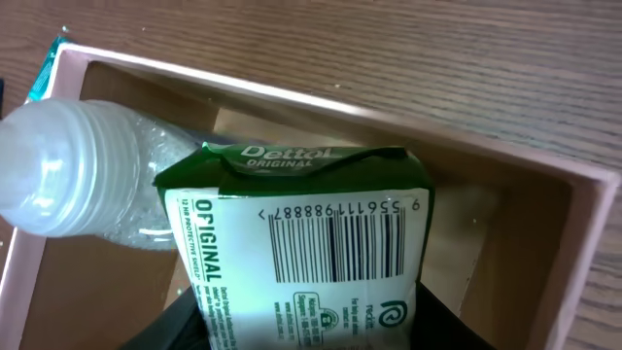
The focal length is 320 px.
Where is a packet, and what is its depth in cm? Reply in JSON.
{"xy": [298, 220], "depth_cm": 6.1}
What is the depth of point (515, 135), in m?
0.157
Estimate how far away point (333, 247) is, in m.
0.063
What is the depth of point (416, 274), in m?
0.066
